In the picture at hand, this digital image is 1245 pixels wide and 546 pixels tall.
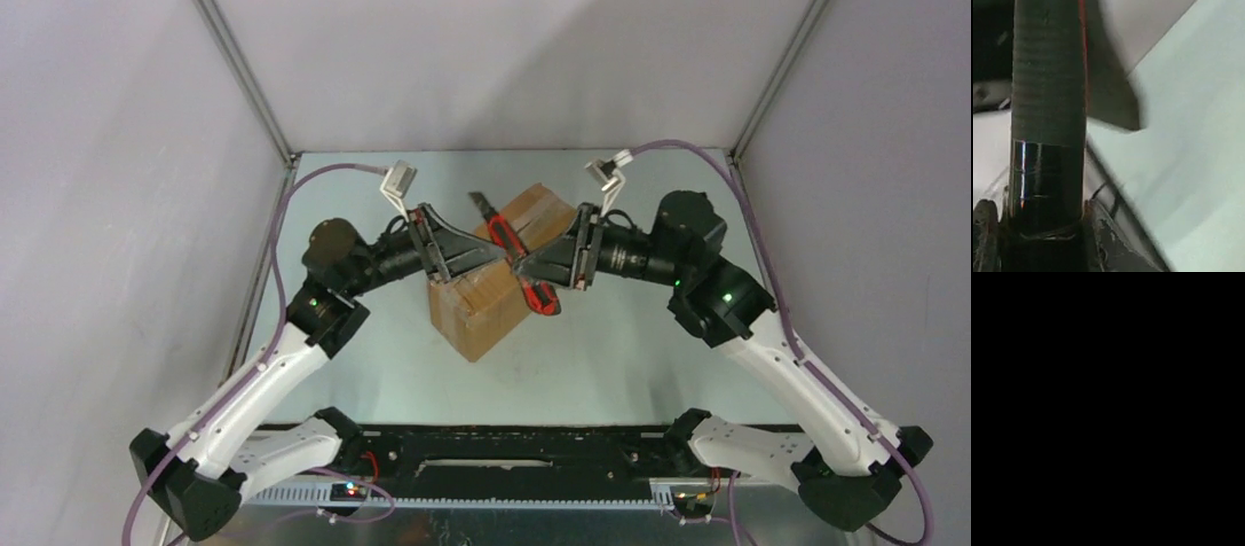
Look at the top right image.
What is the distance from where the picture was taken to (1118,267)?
96 mm

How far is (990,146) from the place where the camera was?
910mm

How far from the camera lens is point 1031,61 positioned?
0.121 m

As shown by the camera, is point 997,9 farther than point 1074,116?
Yes

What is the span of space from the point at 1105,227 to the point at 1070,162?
16 millimetres

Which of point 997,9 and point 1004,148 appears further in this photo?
point 1004,148

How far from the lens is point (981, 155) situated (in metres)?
0.911

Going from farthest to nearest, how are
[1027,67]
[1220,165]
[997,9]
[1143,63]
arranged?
1. [1143,63]
2. [1220,165]
3. [997,9]
4. [1027,67]

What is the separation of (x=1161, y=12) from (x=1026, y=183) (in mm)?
794

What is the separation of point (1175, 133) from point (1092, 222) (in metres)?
0.604

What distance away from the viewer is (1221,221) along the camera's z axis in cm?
61.4

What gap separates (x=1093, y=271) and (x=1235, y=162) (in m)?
0.559

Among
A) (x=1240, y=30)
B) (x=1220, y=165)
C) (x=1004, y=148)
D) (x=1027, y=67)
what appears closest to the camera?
(x=1027, y=67)

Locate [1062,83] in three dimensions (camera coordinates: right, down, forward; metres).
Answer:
(-0.010, -0.012, 0.122)

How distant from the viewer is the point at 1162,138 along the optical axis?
0.729 metres

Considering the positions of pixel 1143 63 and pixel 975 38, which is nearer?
pixel 975 38

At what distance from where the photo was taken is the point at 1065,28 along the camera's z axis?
0.405 feet

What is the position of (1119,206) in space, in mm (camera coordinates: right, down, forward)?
(12, 92, 723)

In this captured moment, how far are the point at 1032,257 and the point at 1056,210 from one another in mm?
12

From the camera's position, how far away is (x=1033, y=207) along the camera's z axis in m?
0.119

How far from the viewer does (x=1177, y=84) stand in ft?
2.482

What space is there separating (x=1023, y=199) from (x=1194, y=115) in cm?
60.5

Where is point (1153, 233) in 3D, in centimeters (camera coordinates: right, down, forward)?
(5.1, 11.6, 66.4)
